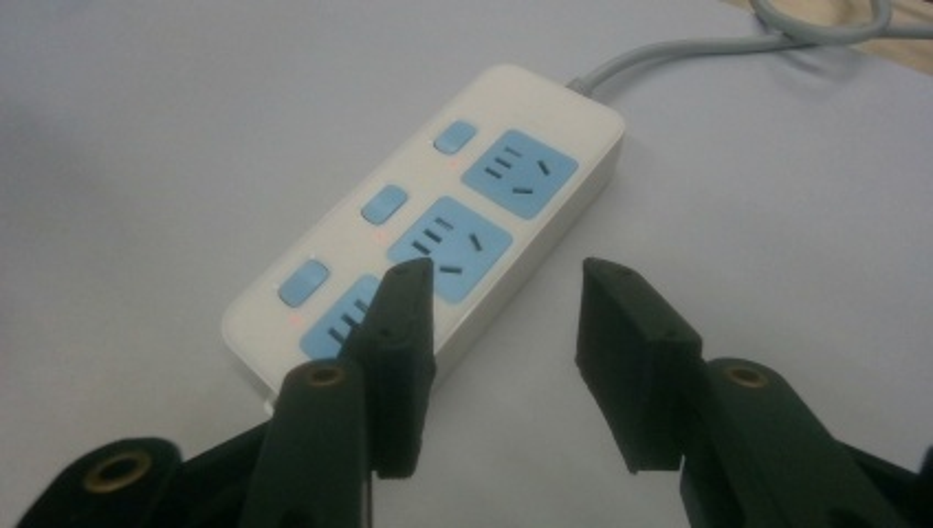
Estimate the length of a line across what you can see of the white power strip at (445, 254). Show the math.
Real size ≈ 7.2 cm
Edges: (372, 175), (496, 309)
Apparent size = sqrt((496 - 372)^2 + (309 - 175)^2) = 183 px
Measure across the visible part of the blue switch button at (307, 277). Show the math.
Real size ≈ 1.8 cm
Edges: (284, 301), (321, 264)
Apparent size = sqrt((321 - 284)^2 + (301 - 264)^2) = 52 px
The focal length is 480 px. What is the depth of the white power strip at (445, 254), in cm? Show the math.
Distance = focal length * real size / apparent size = 480 * 7.2 / 183 = 18.9 cm
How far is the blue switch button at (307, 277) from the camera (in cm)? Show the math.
Distance = focal length * real size / apparent size = 480 * 1.8 / 52 = 16.6 cm
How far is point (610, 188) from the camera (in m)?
0.213
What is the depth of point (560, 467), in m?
0.160
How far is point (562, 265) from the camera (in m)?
0.196
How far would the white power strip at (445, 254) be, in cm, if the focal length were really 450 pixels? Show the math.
Distance = focal length * real size / apparent size = 450 * 7.2 / 183 = 17.7 cm
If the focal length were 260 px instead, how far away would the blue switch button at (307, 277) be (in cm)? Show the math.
Distance = focal length * real size / apparent size = 260 * 1.8 / 52 = 9.0 cm
